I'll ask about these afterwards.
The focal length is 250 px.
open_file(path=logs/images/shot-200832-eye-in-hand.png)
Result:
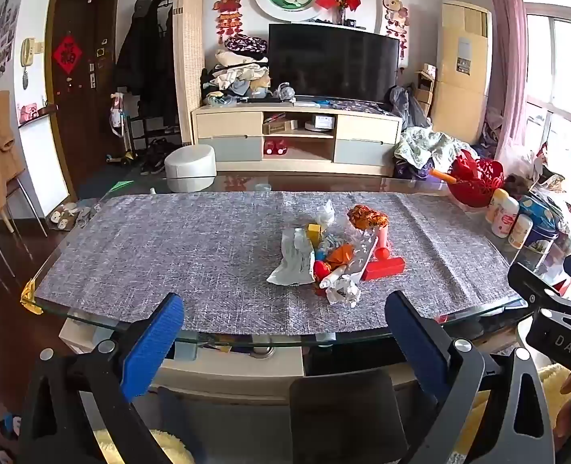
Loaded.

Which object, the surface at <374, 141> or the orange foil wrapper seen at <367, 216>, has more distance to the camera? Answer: the surface at <374, 141>
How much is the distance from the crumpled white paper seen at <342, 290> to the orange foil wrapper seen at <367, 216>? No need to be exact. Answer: about 15 centimeters
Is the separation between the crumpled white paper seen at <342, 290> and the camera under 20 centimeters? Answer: no
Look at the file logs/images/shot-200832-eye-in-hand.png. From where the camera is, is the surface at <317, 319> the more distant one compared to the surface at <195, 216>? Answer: no
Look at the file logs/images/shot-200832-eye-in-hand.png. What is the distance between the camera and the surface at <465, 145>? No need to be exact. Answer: about 144 centimeters
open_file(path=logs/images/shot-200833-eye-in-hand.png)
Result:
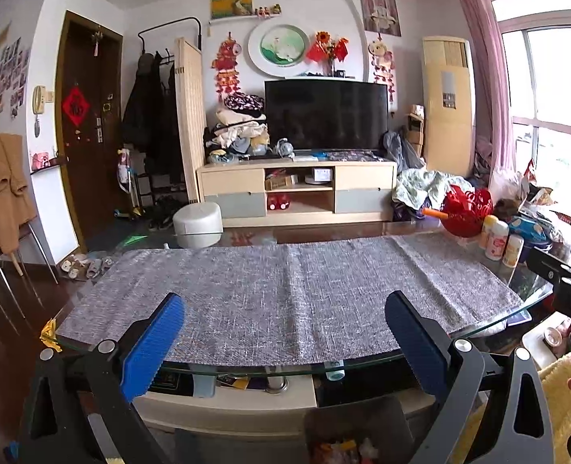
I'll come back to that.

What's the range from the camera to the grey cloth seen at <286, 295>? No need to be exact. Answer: about 48 centimeters
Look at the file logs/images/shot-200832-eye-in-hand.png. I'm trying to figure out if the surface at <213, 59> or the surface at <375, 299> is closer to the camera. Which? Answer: the surface at <375, 299>
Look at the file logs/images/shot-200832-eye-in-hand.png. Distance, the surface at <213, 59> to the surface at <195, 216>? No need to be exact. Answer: about 186 centimeters
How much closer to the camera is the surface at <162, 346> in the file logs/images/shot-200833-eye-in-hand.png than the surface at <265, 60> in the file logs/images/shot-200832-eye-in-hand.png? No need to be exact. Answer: 148 centimeters
